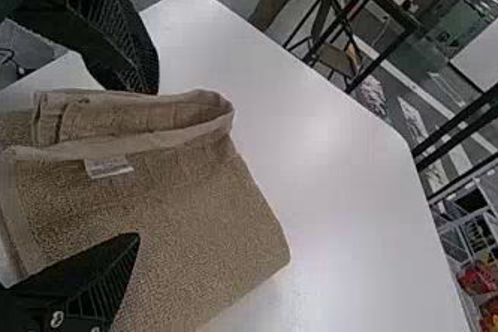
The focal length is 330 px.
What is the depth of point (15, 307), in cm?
9.6
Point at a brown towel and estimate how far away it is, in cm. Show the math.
Pixel: (187, 201)
Edges: (18, 252), (243, 161)
Size in the image = √((243 − 18)² + (252 − 161)²) = 243 px
Actual size ≈ 18.6 cm
Depth = focal length × actual size ÷ size in the image = 330 × 18.6 ÷ 243 = 25.3 cm
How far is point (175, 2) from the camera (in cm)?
55.0
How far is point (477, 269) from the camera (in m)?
1.336
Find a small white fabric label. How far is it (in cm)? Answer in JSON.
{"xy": [103, 168], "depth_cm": 24.6}
